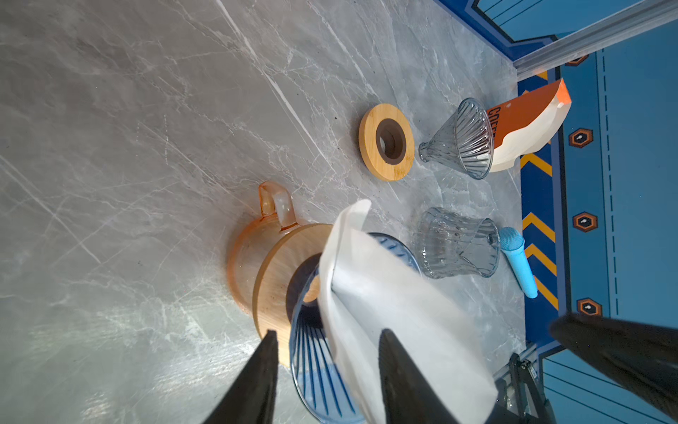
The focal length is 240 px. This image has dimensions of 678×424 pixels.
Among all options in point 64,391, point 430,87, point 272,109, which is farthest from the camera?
point 430,87

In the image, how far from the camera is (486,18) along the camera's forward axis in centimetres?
53.5

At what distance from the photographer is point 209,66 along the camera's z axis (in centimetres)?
23.1

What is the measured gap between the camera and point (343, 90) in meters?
0.321

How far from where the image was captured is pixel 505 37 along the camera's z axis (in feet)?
1.960

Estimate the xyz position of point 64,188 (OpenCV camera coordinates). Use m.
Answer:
(-0.197, -0.013, 0.176)

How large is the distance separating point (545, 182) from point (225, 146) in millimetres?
811

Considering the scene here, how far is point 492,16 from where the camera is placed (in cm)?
53.3

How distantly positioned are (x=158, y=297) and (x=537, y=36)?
0.907 meters

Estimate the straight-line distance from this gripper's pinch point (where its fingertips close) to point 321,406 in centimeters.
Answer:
5.2

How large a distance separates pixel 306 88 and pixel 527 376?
74.6 cm

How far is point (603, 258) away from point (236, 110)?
0.836 metres

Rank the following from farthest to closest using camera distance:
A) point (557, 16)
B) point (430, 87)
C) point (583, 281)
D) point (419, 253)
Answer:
point (583, 281) > point (557, 16) > point (430, 87) > point (419, 253)

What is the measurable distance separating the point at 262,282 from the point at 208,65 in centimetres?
20.5

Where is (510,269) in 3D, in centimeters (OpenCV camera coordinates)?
(44.9, 14.5, 58.9)

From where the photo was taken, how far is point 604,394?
1.838ft

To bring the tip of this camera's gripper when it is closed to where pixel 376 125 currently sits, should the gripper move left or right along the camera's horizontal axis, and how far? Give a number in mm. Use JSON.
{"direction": "right", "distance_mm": 62}

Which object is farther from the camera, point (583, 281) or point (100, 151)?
point (583, 281)

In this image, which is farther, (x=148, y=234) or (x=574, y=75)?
(x=574, y=75)

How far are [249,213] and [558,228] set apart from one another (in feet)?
2.591

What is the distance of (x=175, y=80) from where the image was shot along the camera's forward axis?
216 mm

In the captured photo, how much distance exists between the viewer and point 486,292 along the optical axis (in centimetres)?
52.1

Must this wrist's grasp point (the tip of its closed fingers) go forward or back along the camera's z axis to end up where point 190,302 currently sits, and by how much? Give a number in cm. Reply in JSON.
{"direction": "forward", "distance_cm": 12.3}

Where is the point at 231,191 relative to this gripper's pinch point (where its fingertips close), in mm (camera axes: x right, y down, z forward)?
(-99, -66, 144)

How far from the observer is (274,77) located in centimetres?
26.7

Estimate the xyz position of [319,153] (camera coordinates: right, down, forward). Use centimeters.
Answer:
(-1.3, -6.3, 29.7)

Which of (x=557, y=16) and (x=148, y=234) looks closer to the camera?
(x=148, y=234)
